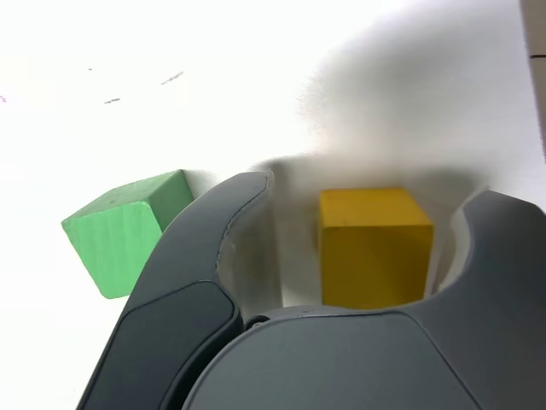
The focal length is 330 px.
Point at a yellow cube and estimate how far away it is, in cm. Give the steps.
Position in the image: (374, 248)
Opposite edges: (318, 248), (431, 248)
Size in the image = 431 − 318 = 113 px
Actual size ≈ 4.2 cm
Distance from the camera = focal length × actual size ÷ size in the image = 330 × 4.2 ÷ 113 = 12.3 cm
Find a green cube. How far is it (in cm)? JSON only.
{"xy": [129, 231], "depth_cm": 13.2}
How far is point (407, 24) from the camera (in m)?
0.131
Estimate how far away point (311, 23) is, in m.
0.134
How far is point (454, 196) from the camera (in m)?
0.156
